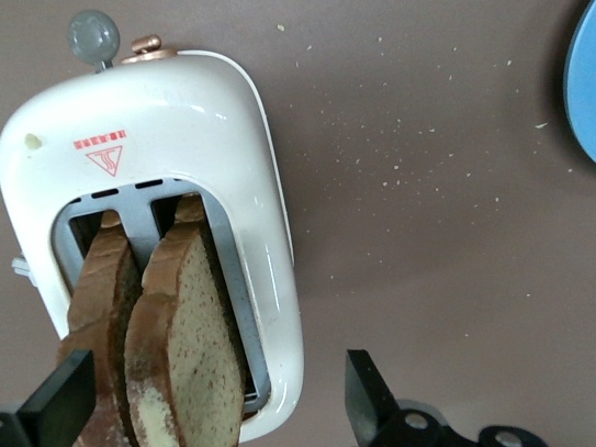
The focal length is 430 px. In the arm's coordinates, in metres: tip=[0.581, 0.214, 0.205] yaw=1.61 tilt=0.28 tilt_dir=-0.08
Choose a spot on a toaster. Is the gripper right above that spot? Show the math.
Toaster: at (168, 159)
Where the gripper would land: (231, 282)
Offset right in the picture ≈ -0.027 m
Offset up in the picture ≈ 0.064 m
Picture right, in the arm's axes = (cos(yaw), sin(yaw)) = (cos(1.61), sin(1.61)) = (-0.039, 0.999)
Picture up, in the arm's axes = (-sin(yaw), cos(yaw)) = (-0.999, -0.039)
Move = offset right · picture right + offset up · picture up = -0.027 · (-0.039, 0.999) + 0.064 · (-0.999, -0.039) = (-0.063, -0.029) m
Goal = tip + move = (0.581, 0.214) + (-0.063, -0.029) = (0.518, 0.185) m
Distance to move = √((-0.063)² + (-0.029)²) = 0.069 m
Lined up (within 0.02 m)? 0.069 ≥ 0.02, so no
